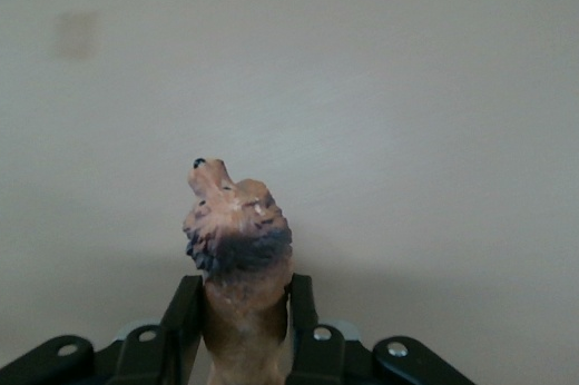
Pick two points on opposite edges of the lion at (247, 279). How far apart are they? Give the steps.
True size ≈ 2.7 cm
Edges: (203, 281), (290, 278)
Apparent size = √((290 − 203)² + (281 − 278)²) = 87 px
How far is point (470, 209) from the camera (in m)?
0.228
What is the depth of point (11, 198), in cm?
23.7
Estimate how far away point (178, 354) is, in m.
0.125
